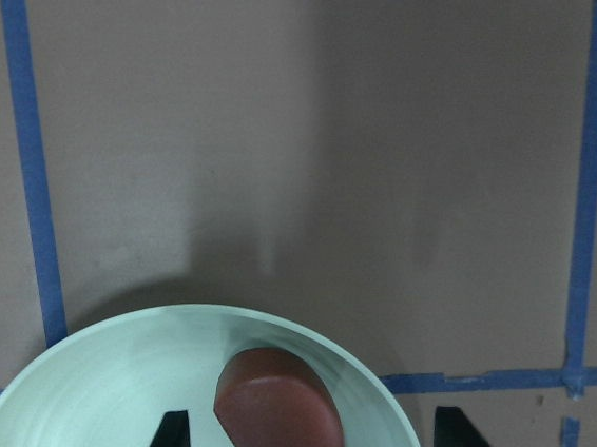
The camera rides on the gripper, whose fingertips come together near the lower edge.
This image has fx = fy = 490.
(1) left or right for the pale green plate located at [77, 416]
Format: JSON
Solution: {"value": "left"}
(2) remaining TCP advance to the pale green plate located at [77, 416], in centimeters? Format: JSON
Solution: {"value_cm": 5.6}
